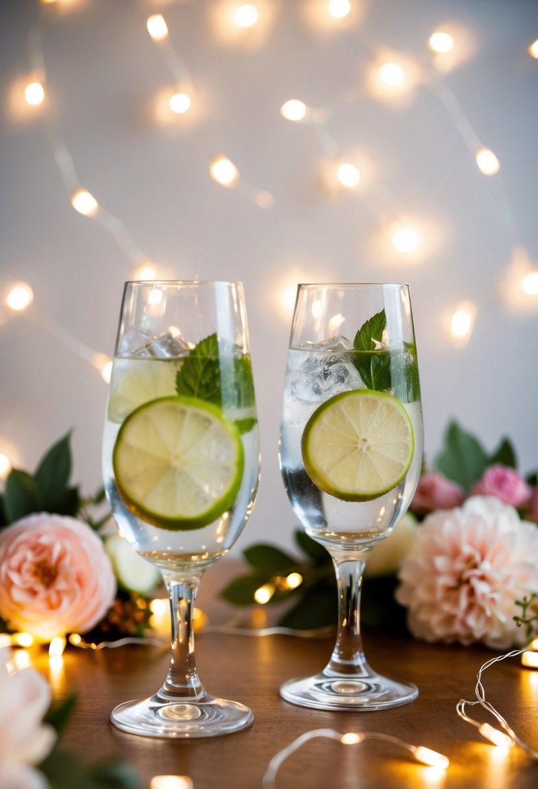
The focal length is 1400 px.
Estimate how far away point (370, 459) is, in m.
0.60
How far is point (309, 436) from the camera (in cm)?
60.4
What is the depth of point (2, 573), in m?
0.68
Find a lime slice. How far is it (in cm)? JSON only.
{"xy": [178, 463], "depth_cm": 55.9}
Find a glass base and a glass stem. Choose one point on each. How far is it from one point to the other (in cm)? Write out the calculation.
Glass base: pixel (182, 718), depth ≈ 57.4 cm
Glass stem: pixel (348, 617), depth ≈ 64.0 cm
Gap in the image plane ≈ 7.8 cm
Depth gap = 64.0 − 57.4 = 6.6 cm
Distance = √(gap in the image plane² + depth gap²) = √(7.8² + 6.6²) = 10.2 cm
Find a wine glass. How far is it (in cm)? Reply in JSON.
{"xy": [182, 468], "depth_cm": 55.9}
